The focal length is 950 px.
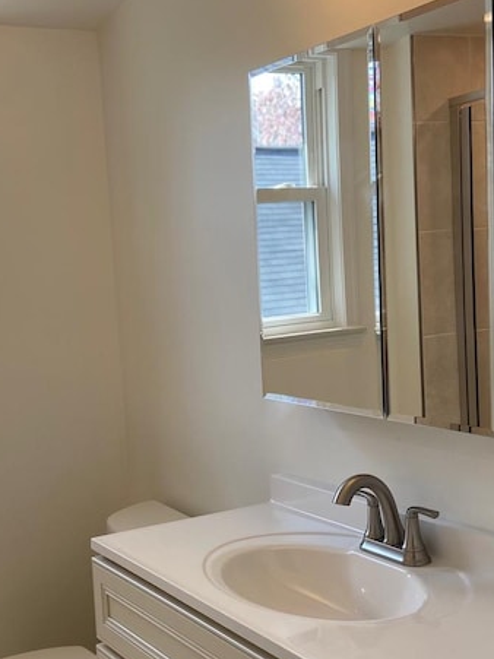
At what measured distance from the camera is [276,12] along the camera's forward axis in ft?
6.79

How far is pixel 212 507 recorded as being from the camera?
2.49 meters

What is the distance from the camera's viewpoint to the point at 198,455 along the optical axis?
2536 mm

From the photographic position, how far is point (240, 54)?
2197mm

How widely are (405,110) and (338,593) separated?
894 millimetres

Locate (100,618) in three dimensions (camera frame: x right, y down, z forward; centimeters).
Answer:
(-32, 62, 199)

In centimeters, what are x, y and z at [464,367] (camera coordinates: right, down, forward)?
(36, 6, 159)

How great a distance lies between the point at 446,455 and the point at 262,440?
2.04ft

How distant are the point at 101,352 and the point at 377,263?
134cm

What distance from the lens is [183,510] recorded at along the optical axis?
8.65 feet

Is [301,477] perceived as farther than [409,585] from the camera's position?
Yes

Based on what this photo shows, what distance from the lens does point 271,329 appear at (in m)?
2.10

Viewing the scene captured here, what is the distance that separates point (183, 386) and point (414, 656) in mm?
1364

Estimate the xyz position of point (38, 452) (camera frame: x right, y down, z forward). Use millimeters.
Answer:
(-629, 371, 2816)

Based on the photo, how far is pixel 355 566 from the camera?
5.84 ft

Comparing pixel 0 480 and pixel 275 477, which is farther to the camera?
pixel 0 480

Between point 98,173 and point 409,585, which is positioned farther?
point 98,173

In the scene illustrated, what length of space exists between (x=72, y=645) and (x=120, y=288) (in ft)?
3.64

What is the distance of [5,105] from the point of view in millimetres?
2731

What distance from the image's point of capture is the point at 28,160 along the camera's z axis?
277cm

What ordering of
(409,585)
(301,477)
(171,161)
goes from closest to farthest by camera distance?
(409,585) → (301,477) → (171,161)

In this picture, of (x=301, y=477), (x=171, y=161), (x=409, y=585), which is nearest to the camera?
(x=409, y=585)

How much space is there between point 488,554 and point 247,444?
81 centimetres
